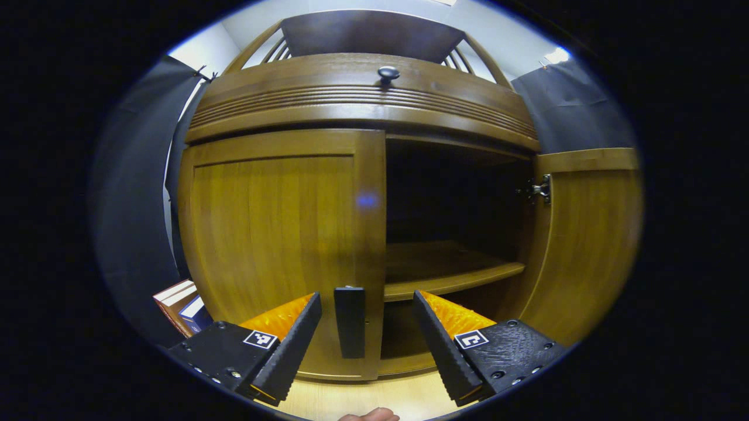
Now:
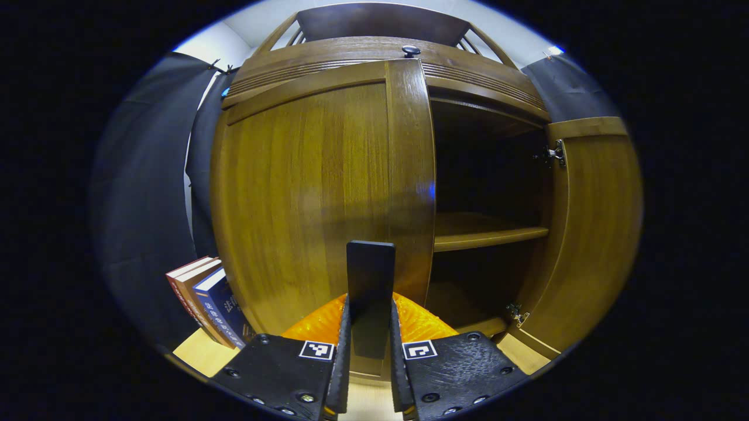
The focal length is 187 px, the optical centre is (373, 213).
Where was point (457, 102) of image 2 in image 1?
[433, 139]
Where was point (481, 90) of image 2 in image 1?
[462, 121]
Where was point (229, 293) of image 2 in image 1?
[210, 319]
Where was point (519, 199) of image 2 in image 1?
[496, 232]
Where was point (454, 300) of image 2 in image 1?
hidden
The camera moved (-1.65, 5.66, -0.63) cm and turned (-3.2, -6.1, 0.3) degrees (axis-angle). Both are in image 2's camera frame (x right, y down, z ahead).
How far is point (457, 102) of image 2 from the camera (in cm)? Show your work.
Same point in image 1: (433, 139)
Lens distortion: too large to triangulate
Depth ≈ 18.1 cm
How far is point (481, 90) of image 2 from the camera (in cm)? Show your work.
Same point in image 1: (462, 121)
Lens distortion: too large to triangulate
Depth ≈ 16.8 cm
